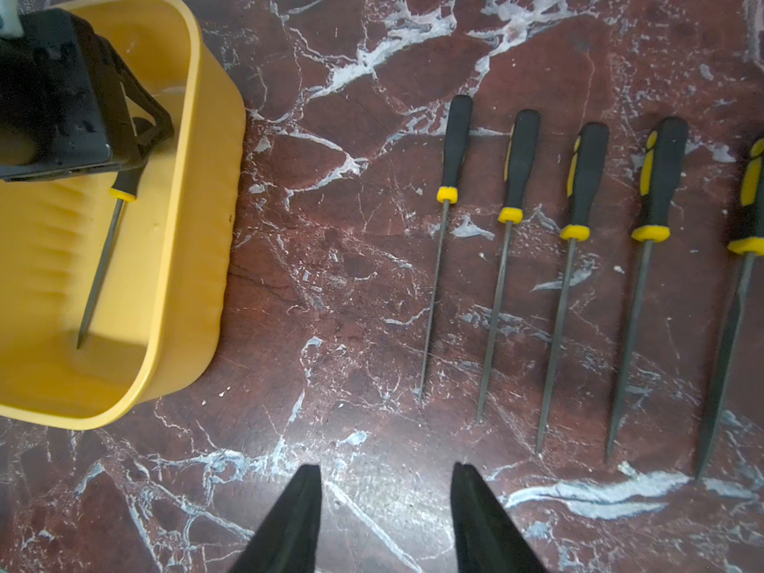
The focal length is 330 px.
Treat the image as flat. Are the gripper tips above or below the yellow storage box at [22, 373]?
below
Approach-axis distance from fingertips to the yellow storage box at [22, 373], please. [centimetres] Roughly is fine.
11
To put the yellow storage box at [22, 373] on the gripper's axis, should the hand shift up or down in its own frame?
down
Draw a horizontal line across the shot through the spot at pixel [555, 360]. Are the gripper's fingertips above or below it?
below
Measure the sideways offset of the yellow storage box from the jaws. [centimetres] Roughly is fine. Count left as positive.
+25
